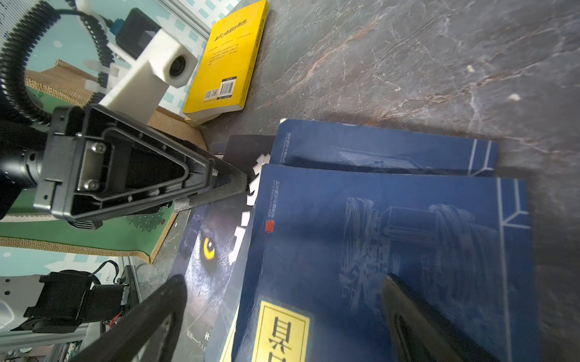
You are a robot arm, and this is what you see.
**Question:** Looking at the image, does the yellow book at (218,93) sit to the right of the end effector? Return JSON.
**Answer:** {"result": false}

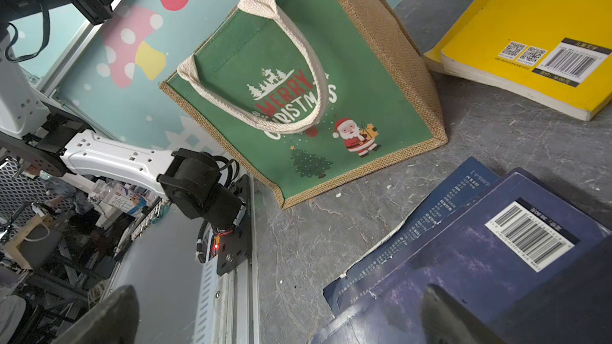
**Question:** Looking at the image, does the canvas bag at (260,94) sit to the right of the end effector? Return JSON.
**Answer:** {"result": false}

